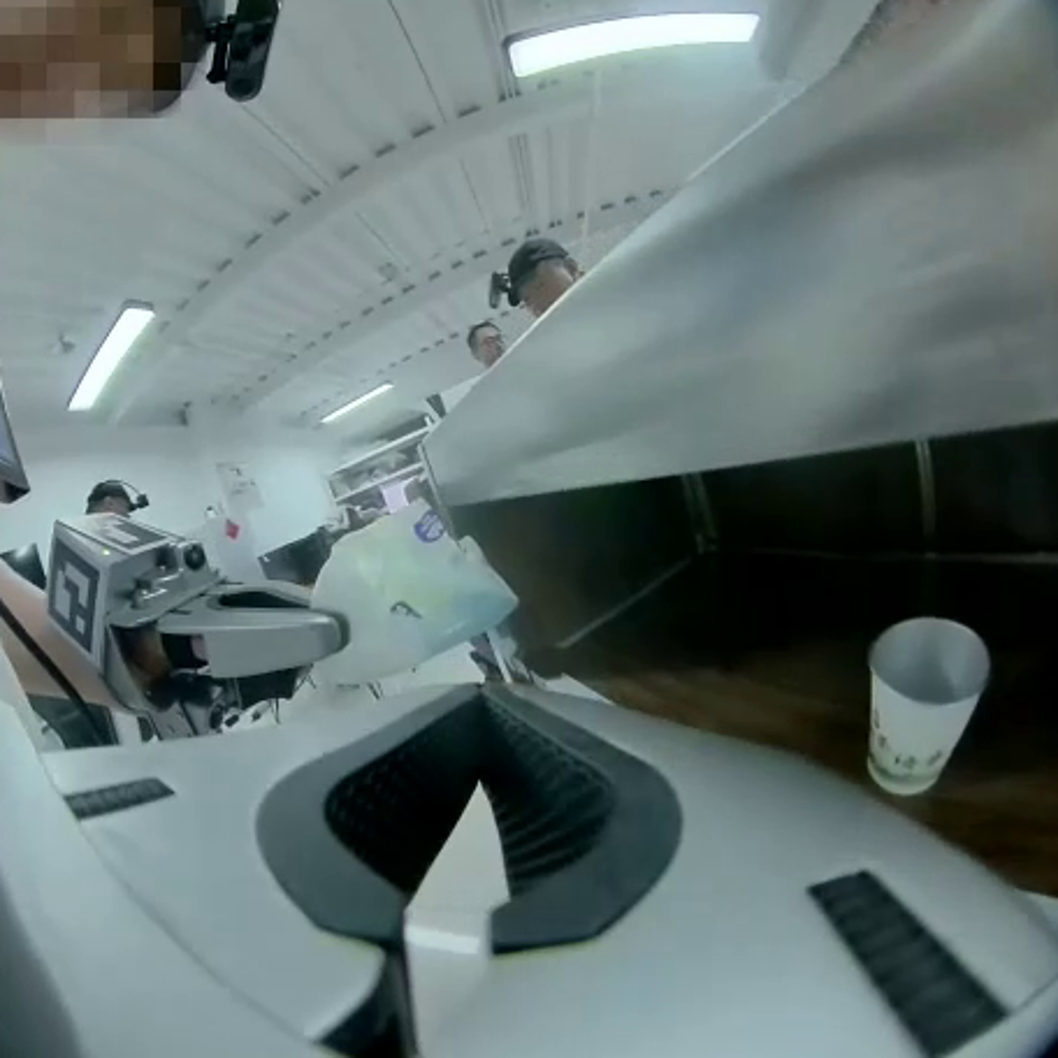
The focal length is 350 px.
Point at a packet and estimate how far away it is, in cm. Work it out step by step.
Location: (414, 590)
Edge pixels: (362, 528), (427, 662)
Span in pixels = sqrt((427 - 362)^2 + (662 - 528)^2) = 149 px
Real span ≈ 8.7 cm
Distance from the camera = focal length * real span / span in pixels = 350 * 8.7 / 149 = 20.4 cm
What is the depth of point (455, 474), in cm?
29.4
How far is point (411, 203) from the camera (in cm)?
201.9
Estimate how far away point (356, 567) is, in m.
0.188
